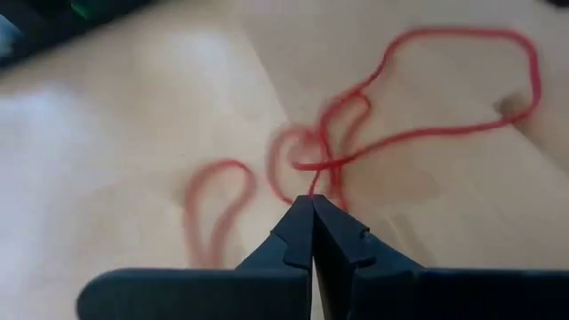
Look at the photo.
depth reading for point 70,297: 14 cm
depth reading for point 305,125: 16 cm
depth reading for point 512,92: 14 cm
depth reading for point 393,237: 12 cm
